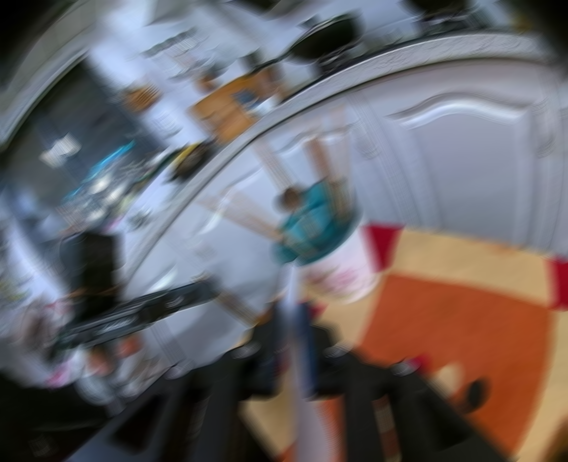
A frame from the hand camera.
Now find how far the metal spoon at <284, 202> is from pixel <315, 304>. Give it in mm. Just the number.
170
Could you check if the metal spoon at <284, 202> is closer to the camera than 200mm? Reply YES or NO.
NO.
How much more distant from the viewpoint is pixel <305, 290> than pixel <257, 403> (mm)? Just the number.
109
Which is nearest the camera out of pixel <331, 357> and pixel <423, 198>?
pixel <331, 357>
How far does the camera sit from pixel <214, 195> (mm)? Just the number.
698
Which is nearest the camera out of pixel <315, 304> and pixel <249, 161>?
pixel <315, 304>
